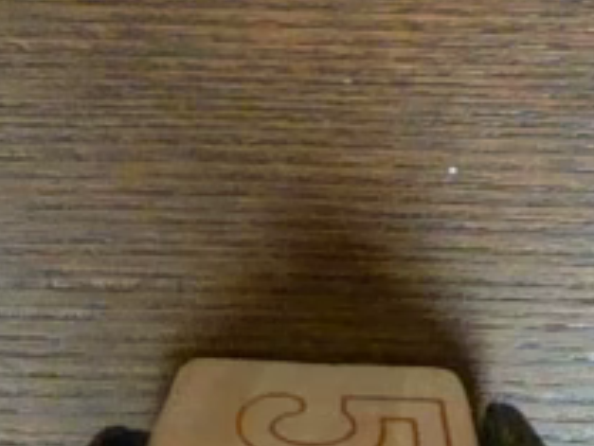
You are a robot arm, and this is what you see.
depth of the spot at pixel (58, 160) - 0.096 m
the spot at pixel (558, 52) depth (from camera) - 0.091 m
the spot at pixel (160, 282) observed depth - 0.099 m
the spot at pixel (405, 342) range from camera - 0.100 m
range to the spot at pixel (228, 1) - 0.091 m
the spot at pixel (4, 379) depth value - 0.103 m
